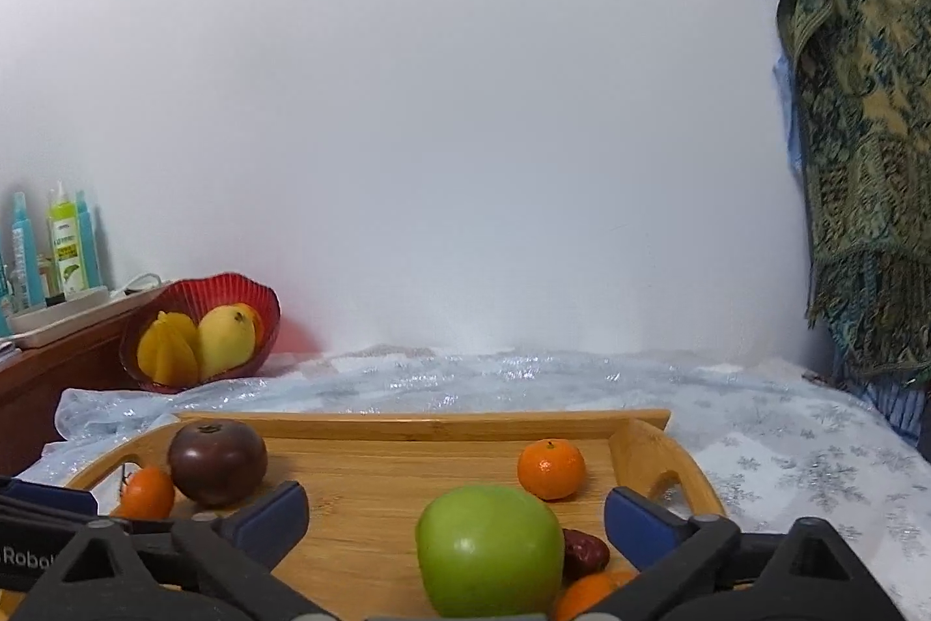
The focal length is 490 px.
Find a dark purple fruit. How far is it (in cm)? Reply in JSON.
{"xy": [215, 459], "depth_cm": 25.1}
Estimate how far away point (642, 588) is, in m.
0.065
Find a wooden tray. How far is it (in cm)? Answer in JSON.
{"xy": [371, 473], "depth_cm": 29.8}
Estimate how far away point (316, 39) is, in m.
0.531
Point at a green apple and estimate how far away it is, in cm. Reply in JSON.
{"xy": [490, 544], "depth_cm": 15.3}
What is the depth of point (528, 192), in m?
0.570
